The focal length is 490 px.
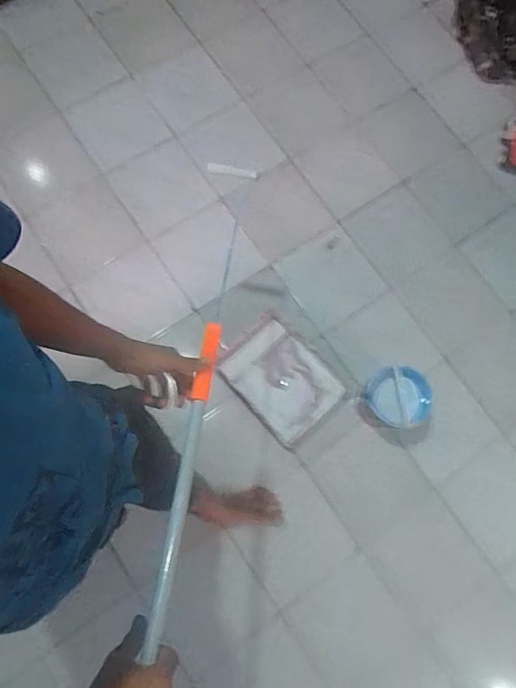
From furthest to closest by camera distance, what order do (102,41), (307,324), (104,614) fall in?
(102,41) → (307,324) → (104,614)

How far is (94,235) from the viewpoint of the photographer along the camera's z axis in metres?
1.743

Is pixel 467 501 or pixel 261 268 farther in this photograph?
pixel 261 268

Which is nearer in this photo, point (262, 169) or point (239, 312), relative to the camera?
point (239, 312)

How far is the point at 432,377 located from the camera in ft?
5.242

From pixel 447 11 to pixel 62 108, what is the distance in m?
1.566

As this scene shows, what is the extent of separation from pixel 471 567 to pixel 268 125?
5.790 feet

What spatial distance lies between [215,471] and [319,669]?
62.2cm

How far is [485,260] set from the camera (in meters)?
1.730

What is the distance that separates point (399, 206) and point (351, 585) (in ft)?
4.241

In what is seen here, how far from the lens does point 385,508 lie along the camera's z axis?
1.500 metres

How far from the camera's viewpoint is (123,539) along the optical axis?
1.408 meters

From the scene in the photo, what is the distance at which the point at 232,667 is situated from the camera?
138.3 centimetres

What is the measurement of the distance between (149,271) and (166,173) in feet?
1.382

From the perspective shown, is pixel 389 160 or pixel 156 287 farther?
pixel 389 160

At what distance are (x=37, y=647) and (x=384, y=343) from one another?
1360mm

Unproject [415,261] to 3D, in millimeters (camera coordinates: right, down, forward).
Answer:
(558, -292, 1734)

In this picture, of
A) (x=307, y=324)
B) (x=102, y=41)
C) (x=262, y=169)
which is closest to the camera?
(x=307, y=324)

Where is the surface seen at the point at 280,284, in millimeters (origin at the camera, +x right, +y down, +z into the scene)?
(78, -205, 1682)

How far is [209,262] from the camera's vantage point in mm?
1726

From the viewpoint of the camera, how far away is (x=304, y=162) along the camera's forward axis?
1838mm

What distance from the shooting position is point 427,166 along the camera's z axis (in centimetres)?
186.6

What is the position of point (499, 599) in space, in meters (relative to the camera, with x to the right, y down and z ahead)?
(0.713, 0.755, 1.445)
